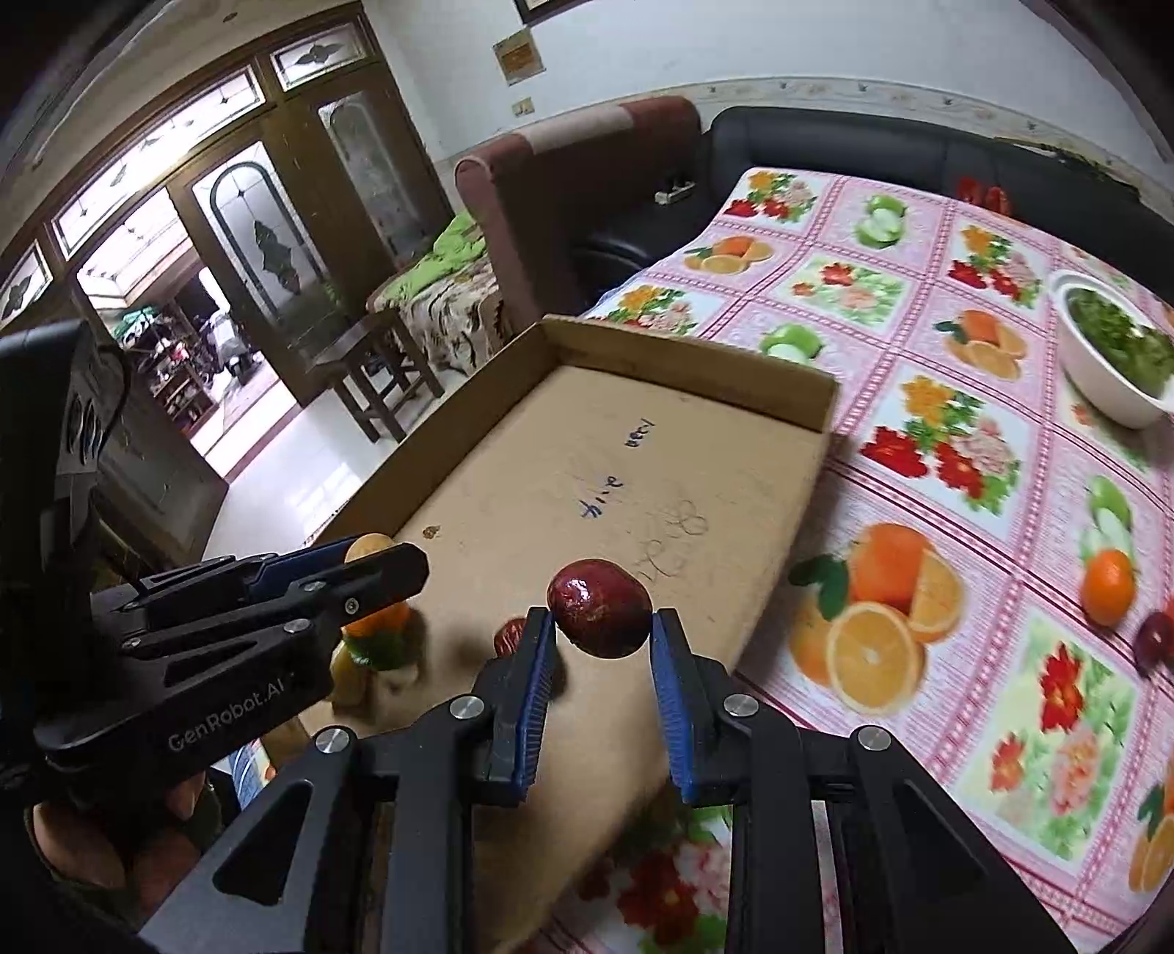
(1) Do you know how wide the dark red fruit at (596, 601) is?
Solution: ~3.0 cm
